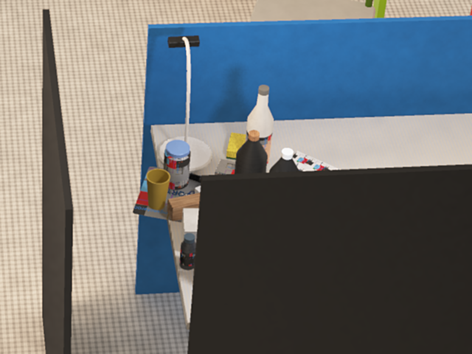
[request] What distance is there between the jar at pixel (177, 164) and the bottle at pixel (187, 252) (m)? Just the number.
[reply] 0.3
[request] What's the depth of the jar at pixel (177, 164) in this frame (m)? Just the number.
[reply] 4.9
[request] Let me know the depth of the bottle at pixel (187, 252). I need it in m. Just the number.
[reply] 4.6
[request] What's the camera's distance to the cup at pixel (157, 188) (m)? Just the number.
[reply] 4.8
